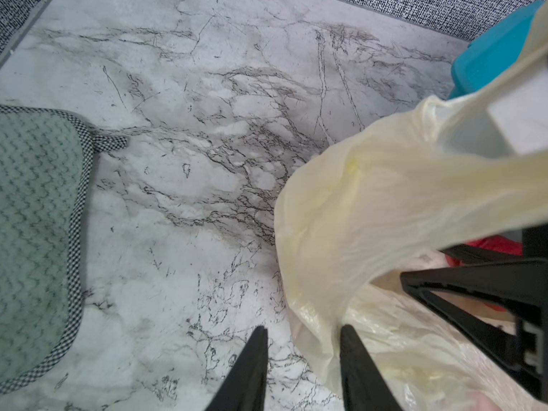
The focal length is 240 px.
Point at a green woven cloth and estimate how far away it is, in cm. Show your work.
Location: (19, 153)
Opposite edges: (20, 109), (20, 386)
Span in pixels = 386 - 109 = 277 px
Actual span: about 21.6 cm
Depth = focal length * actual span / span in pixels = 240 * 21.6 / 277 = 18.7 cm
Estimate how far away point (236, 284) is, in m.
0.23
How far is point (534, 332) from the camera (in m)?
0.10
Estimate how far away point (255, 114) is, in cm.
29.1
